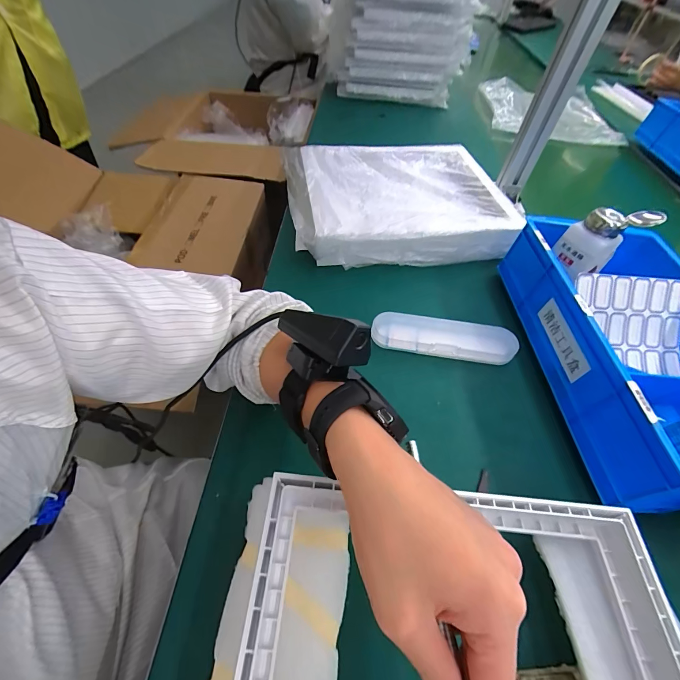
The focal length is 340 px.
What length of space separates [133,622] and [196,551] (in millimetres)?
179

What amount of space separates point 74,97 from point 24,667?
1.256 meters

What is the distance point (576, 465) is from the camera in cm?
35.0

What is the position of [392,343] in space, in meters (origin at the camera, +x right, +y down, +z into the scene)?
(0.066, 0.004, 0.420)

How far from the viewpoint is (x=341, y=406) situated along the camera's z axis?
212 mm

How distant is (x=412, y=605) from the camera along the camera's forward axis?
6.07 inches

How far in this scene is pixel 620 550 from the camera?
254 mm

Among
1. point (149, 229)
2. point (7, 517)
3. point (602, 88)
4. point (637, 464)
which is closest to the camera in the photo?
point (7, 517)

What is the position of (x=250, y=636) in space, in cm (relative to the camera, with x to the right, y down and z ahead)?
(-5.4, 18.0, 20.4)

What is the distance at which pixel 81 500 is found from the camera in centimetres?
38.3

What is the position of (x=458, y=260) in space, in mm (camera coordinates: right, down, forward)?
(185, -124, 526)

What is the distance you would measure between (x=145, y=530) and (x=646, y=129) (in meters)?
1.303

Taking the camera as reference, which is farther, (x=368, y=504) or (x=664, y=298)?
(x=664, y=298)

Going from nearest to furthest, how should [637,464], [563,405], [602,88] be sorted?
[637,464] < [563,405] < [602,88]

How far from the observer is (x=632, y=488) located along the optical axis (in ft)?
0.931

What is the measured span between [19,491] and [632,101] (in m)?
1.663

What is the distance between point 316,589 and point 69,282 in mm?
263

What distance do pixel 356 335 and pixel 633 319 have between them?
39.7 cm

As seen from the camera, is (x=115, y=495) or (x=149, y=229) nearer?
(x=115, y=495)

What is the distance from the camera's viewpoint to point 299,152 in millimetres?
614

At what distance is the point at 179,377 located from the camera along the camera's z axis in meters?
0.277

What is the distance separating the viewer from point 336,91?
3.420 ft

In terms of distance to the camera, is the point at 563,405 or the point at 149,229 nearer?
the point at 563,405
